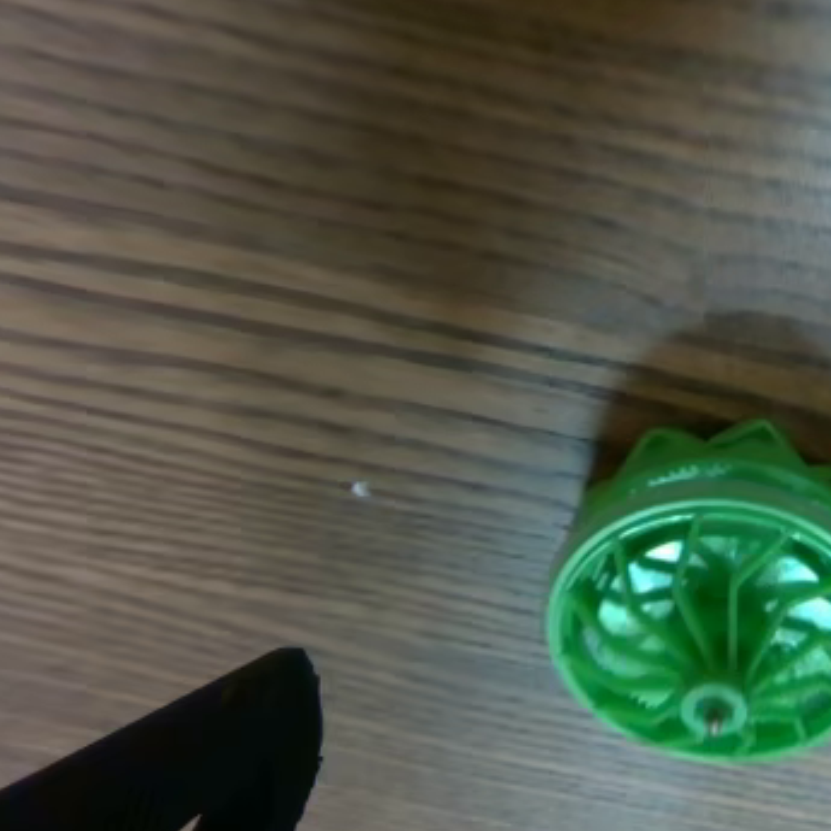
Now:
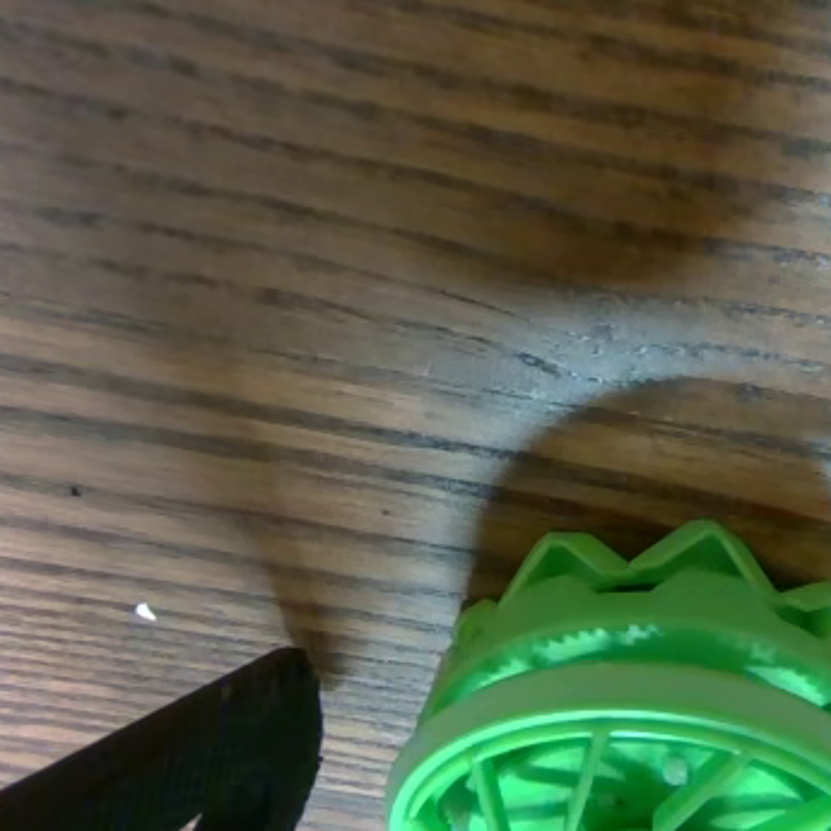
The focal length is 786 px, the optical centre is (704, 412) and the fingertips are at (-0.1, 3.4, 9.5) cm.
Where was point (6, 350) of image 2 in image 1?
[312, 290]
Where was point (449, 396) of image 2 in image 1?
[593, 324]
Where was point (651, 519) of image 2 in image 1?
[722, 416]
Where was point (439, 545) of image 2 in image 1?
[574, 437]
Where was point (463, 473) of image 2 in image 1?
[597, 380]
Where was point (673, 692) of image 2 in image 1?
[741, 491]
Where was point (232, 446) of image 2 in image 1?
[447, 361]
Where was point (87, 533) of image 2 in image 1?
[334, 426]
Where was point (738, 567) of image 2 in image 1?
[782, 447]
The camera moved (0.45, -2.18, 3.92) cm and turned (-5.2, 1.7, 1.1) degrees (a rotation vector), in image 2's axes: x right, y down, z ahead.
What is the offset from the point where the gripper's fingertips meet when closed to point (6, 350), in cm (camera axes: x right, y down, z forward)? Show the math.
In image 1: (312, 290)
Lens distortion: small
With the camera's turn undone = (312, 290) rotated by (5.2, -1.7, -1.1) degrees = (272, 221)
Parallax in x = 272 - 6 = 266 px
Pixels from centre = 272 - 704 = -432 px
Depth = (focal length × move right - pixels from centre × move ahead) / parallax = (786 × 0.45 - (-432) × 3.92) / 266 = (353.7 - (-1693.44)) / 266 = 2047.14 / 266 = 7.7 cm
Right of the camera = (x - centre x) × depth / focal length = (6 - 704) × 7.7 / 786 = -6.8 cm
Down from the camera = (y - centre y) × depth / focal length = (350 - 412) × 7.7 / 786 = -0.6 cm
From the fingertips = (right, down, depth) - fingertips = (-6.8, -0.6, 7.7) - (-0.1, 3.4, 9.5) = (-6.7, -4.0, -1.8) cm
Between the fingers? no
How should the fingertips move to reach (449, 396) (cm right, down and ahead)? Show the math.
In image 1: (593, 324)
Lens distortion: small
With the camera's turn undone = (593, 324) rotated by (5.2, -1.7, -1.1) degrees = (565, 253)
Parallax in y = 253 - 396 = -143 px
Pixels from centre = 253 - 412 = -159 px
Depth = (focal length × move down - pixels from centre × move ahead) / parallax = (786 × (-2.18) - (-159) × 3.92) / (-143) = (-1713.48 - (-623.28)) / (-143) = -1090.2 / (-143) = 7.6 cm
Right of the camera = (x - centre x) × depth / focal length = (449 - 704) × 7.6 / 786 = -2.5 cm
Down from the camera = (y - centre y) × depth / focal length = (396 - 412) × 7.6 / 786 = -0.2 cm
From the fingertips = (right, down, depth) - fingertips = (-2.5, -0.2, 7.6) - (-0.1, 3.4, 9.5) = (-2.4, -3.6, -1.9) cm
Between the fingers? no
